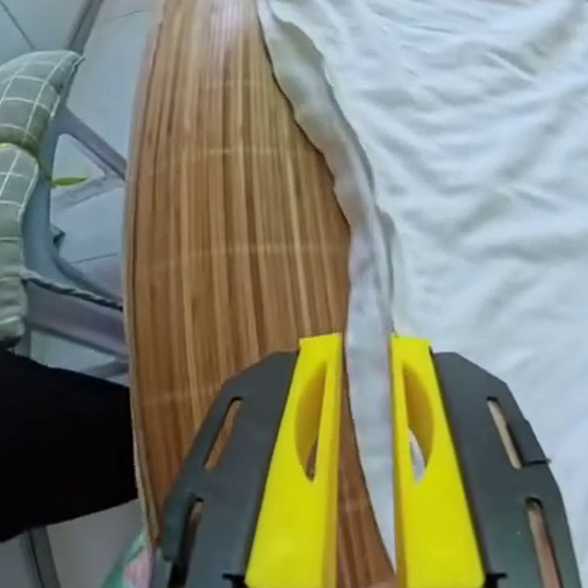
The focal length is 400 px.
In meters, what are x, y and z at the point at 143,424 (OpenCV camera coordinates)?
(-0.115, 0.092, 0.284)

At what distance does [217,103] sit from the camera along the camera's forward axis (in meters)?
0.364

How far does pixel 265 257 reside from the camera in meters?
0.319

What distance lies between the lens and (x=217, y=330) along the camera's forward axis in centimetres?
30.2

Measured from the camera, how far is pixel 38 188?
59.0cm

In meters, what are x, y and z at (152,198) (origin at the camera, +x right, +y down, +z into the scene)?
(-0.123, -0.083, 0.341)

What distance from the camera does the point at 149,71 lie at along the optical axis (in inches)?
15.28

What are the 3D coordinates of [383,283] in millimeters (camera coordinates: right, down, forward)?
(72, -9, 323)

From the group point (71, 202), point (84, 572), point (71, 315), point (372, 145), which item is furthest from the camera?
point (71, 202)

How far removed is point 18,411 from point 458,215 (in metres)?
0.492

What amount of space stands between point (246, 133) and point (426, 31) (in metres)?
0.274

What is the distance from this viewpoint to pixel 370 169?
35.5 centimetres

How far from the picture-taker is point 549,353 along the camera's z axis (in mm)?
306

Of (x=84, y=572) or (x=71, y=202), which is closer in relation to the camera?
(x=84, y=572)

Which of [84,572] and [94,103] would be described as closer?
[84,572]

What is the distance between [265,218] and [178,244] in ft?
0.238

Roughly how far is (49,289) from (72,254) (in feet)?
2.632

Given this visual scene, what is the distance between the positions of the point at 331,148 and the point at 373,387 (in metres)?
0.209

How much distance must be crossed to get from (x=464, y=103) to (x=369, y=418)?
34.6cm

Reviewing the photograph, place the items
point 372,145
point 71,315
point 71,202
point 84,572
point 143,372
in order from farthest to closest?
point 71,202
point 84,572
point 71,315
point 372,145
point 143,372

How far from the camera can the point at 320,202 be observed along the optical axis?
0.336 m

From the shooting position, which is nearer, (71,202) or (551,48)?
(551,48)

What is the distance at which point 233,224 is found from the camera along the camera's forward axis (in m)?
0.327
